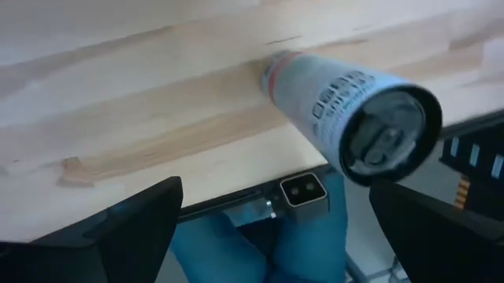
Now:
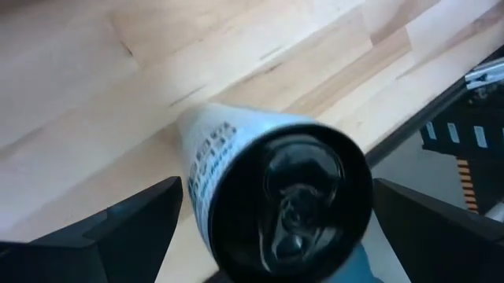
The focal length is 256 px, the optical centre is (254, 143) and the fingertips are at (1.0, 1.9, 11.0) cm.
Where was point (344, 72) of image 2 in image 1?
[416, 65]
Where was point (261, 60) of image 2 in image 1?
[354, 31]
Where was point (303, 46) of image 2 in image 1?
[391, 31]
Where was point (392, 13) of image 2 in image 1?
[477, 28]
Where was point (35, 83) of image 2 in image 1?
out of view
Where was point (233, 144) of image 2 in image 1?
[375, 85]
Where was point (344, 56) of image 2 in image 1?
[421, 51]
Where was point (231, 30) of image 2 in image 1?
out of view
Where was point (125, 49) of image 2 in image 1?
out of view
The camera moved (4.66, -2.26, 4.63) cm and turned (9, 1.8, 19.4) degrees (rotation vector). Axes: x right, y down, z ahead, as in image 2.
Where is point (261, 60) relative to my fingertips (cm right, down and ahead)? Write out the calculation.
Match in image 1: (354, 31)
Lens distortion: small
With the camera's turn undone = (354, 31) rotated by (-9, -1.8, -19.4) degrees = (306, 53)
Parallax in x = 306 - 261 = 45 px
Pixels from centre = 306 - 254 = 52 px
Depth = (focal length * move right - pixels from centre * move ahead) / parallax = (256 * 4.66 - 52 * 4.63) / 45 = (1192.96 - 240.76) / 45 = 952.2 / 45 = 21.2 cm
Right of the camera = (x - centre x) * depth / focal length = (261 - 254) * 21.2 / 256 = 0.6 cm
Down from the camera = (y - centre y) * depth / focal length = (60 - 143) * 21.2 / 256 = -6.9 cm
Offset = (right, down, depth) - fingertips = (0.6, -6.9, 21.2) - (1.0, 1.9, 11.0) = (-0.4, -8.8, 10.2) cm
Would closing now pinch that exact spot? no
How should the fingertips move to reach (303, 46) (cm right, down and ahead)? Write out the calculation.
Match in image 1: (391, 31)
Lens distortion: small
With the camera's turn undone = (391, 31) rotated by (-9, -1.8, -19.4) degrees = (338, 43)
Parallax in x = 338 - 303 = 35 px
Pixels from centre = 338 - 254 = 84 px
Depth = (focal length * move right - pixels from centre * move ahead) / parallax = (256 * 4.66 - 84 * 4.63) / 35 = (1192.96 - 388.92) / 35 = 804.04 / 35 = 23.0 cm
Right of the camera = (x - centre x) * depth / focal length = (303 - 254) * 23.0 / 256 = 4.4 cm
Down from the camera = (y - centre y) * depth / focal length = (46 - 143) * 23.0 / 256 = -8.7 cm
Offset = (right, down, depth) - fingertips = (4.4, -8.7, 23.0) - (1.0, 1.9, 11.0) = (3.4, -10.6, 12.0) cm
Would closing now pinch that exact spot? no
